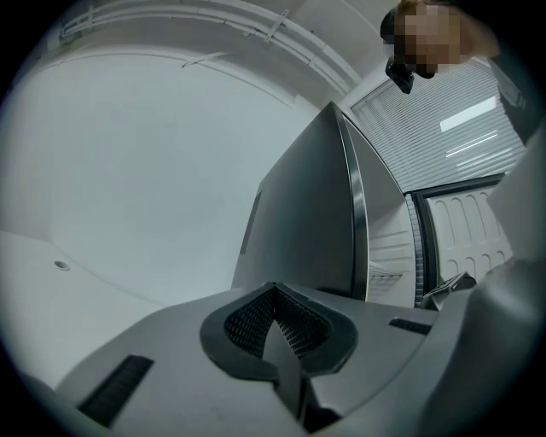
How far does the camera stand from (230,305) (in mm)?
64

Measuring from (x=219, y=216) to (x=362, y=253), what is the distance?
0.405 meters

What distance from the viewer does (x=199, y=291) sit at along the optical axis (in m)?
0.320

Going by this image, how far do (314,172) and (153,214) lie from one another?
17.56 inches

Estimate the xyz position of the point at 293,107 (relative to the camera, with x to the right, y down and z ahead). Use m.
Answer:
(0.182, -0.944, 0.883)

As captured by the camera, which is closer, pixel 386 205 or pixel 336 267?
pixel 336 267

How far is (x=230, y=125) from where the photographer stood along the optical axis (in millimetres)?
530

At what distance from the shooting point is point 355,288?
0.079m

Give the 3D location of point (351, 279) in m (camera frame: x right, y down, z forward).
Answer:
(0.053, 0.040, 0.074)

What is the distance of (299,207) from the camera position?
6.30 inches

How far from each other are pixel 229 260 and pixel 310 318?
0.366 m

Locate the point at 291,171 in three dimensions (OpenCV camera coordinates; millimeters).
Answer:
(35, -87, 227)

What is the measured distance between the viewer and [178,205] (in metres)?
0.355

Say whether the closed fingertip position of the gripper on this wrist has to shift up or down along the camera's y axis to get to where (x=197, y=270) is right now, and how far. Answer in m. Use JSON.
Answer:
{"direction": "down", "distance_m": 0.097}

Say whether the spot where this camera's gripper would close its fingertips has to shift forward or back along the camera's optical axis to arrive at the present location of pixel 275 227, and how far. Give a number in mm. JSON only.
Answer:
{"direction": "forward", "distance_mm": 97}

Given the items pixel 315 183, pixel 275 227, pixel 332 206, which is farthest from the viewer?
pixel 275 227

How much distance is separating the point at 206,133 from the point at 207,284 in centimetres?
58.4

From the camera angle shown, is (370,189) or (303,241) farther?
(370,189)

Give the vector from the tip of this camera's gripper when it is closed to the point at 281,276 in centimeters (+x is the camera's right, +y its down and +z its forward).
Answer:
(0.3, 1.6, 3.8)

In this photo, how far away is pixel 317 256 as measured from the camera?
4.68 inches

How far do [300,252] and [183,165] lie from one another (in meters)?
0.487

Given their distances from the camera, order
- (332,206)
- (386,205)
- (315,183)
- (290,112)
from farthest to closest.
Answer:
(290,112)
(386,205)
(315,183)
(332,206)

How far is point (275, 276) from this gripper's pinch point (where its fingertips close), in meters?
0.051

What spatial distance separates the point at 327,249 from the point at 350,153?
10.7 cm

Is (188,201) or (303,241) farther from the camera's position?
(188,201)

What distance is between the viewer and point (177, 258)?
0.318 metres

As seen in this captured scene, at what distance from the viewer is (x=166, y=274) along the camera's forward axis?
0.293 meters
